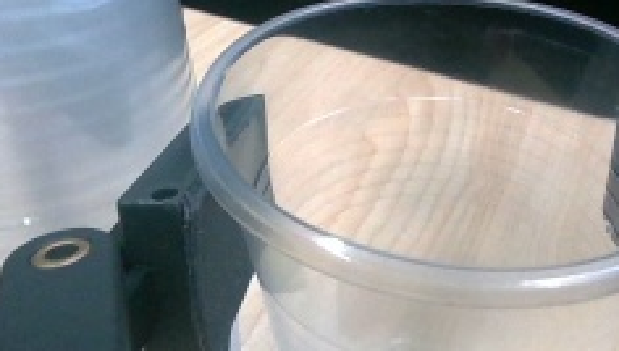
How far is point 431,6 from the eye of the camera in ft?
0.378

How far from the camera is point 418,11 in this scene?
0.116 m

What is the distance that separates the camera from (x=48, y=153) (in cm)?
9.9

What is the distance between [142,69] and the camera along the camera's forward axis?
0.341 feet

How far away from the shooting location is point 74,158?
102 mm

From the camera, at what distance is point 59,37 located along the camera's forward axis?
9.0 cm

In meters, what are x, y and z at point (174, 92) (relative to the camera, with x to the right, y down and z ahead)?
(-0.022, -0.014, 0.097)

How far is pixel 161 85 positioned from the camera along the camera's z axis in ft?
0.312

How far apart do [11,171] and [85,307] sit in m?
0.047

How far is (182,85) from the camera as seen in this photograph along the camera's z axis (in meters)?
0.100

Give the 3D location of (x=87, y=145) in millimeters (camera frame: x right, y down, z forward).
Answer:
(-37, -5, 102)

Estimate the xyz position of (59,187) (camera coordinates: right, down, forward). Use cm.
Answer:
(-4.2, 0.2, 10.3)

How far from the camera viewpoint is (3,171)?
0.098 meters

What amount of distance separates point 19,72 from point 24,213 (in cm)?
2.6
